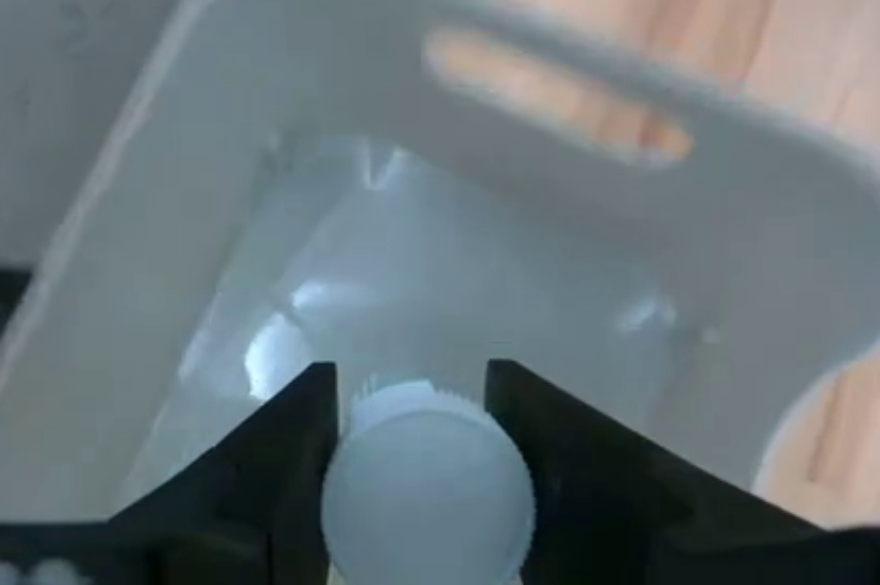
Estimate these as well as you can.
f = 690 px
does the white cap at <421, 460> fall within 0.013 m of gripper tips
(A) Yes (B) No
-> B
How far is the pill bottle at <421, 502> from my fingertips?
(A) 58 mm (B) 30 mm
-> B
